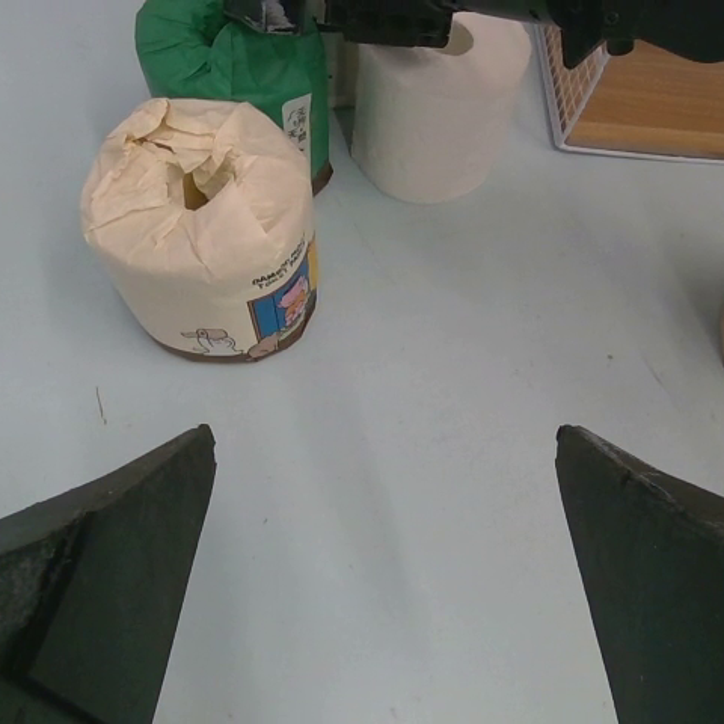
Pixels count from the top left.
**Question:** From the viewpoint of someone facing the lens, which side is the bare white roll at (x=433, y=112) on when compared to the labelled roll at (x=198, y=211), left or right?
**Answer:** left

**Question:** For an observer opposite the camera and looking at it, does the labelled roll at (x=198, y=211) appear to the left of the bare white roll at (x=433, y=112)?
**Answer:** no

